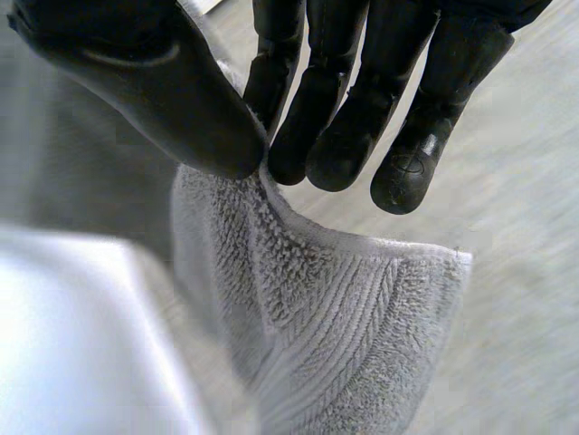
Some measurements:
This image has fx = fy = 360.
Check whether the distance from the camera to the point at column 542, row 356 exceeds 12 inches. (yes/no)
Yes.

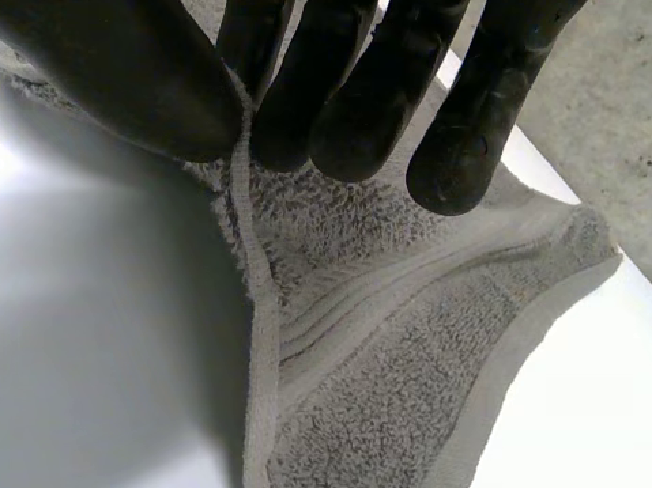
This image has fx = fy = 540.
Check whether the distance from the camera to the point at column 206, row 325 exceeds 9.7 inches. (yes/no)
No.

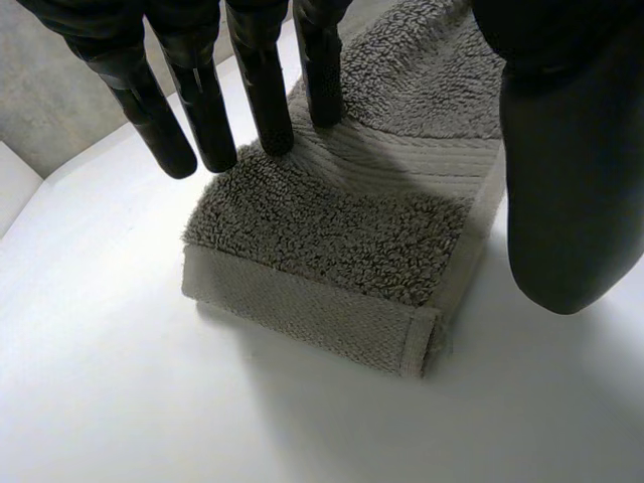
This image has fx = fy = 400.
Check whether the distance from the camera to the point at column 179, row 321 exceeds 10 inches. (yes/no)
No.

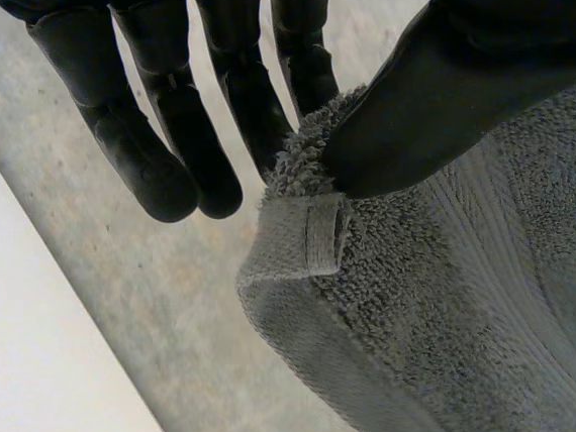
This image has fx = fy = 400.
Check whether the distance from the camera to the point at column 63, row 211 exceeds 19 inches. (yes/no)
Yes.

